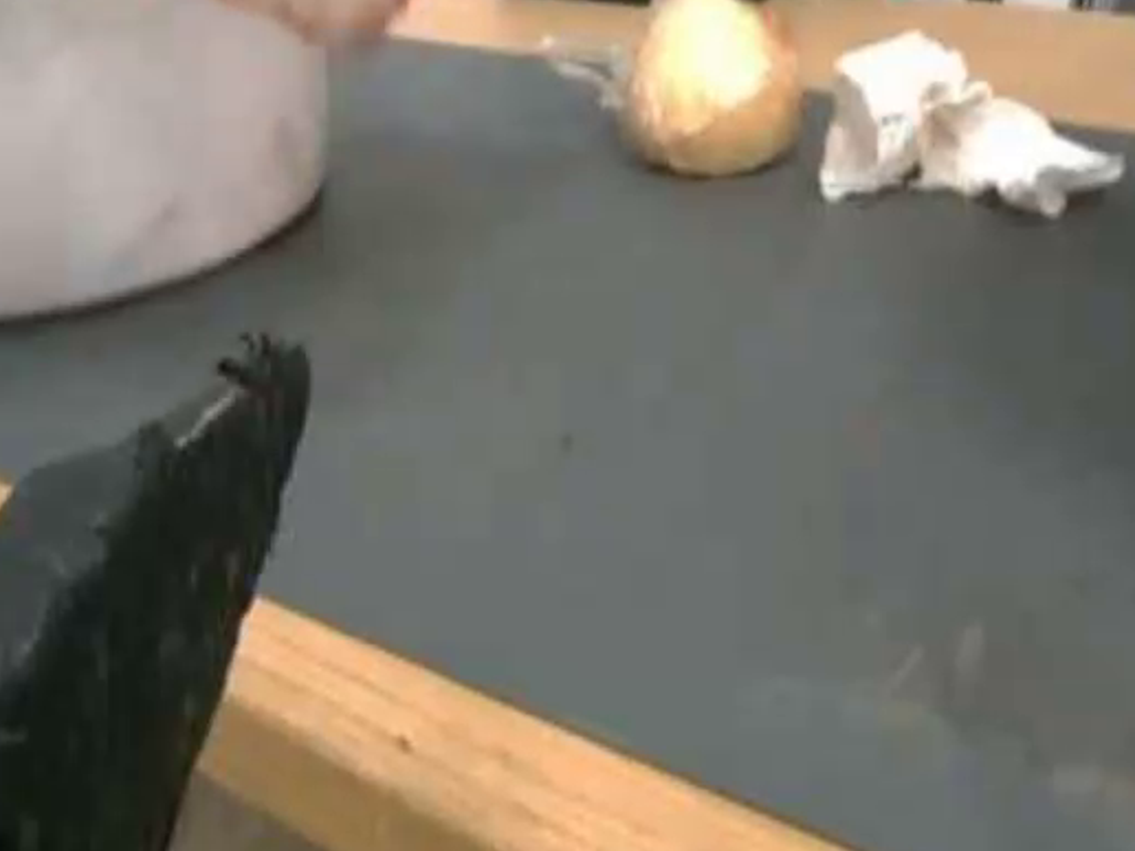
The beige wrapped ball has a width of 7.7 cm.
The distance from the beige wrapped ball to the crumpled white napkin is 10.6 cm.
